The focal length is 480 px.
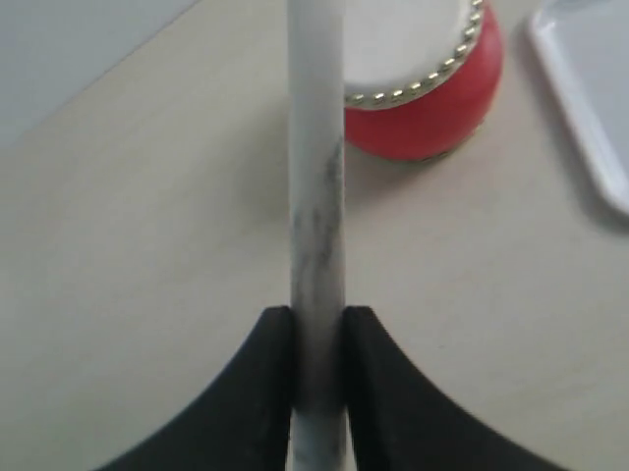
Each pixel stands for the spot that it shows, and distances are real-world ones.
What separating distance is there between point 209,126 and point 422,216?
0.239 metres

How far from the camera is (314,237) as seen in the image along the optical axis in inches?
4.11

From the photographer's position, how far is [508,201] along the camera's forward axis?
34.7cm

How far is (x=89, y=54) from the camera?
0.544 m

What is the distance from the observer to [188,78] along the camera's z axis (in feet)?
1.709

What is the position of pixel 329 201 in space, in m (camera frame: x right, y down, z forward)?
(0.004, -0.003, 0.105)

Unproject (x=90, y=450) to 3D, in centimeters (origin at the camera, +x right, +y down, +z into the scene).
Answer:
(-19.2, 20.6, 42.4)

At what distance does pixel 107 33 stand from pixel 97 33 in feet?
0.033

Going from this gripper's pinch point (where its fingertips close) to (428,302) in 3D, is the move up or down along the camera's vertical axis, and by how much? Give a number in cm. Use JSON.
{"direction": "down", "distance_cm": 3.2}

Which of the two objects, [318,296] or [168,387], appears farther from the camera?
[168,387]

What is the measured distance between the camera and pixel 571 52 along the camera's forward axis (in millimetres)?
363

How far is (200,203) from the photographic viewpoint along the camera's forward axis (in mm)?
459

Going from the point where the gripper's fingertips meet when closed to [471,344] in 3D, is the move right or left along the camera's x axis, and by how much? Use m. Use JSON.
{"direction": "right", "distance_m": 0.105}

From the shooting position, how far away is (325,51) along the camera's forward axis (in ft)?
0.348

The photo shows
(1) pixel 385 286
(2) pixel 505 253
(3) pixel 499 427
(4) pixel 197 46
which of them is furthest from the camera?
(4) pixel 197 46

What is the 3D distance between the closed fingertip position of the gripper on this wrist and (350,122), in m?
0.233

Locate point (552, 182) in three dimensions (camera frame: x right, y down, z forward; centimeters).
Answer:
(16.7, -2.2, 33.9)

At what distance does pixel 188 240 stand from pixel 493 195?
10.60 inches

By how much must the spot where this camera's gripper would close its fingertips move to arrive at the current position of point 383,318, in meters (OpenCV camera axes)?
(0.051, 0.045, 0.236)

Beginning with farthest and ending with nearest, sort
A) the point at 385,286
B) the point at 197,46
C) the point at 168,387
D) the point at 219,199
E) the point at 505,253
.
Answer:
the point at 197,46 > the point at 219,199 > the point at 168,387 > the point at 385,286 > the point at 505,253

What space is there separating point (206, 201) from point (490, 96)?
0.864 ft

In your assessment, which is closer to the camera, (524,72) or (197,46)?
(524,72)

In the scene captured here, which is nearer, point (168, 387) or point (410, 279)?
point (410, 279)

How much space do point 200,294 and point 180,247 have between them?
0.174 feet

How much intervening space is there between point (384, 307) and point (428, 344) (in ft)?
0.132

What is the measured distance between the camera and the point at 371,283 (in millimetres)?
367

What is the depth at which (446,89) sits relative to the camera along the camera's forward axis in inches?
11.64
